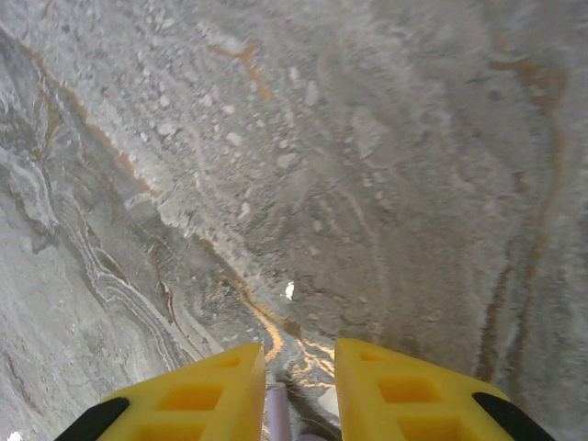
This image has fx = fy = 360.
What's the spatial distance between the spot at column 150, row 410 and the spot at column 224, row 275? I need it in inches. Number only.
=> 2
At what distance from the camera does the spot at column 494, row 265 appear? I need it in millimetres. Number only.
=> 78
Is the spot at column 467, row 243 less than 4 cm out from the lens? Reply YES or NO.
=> NO
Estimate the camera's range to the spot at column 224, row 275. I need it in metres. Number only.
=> 0.11
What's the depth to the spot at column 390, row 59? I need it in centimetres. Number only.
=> 8
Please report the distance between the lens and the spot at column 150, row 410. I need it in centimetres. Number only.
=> 6
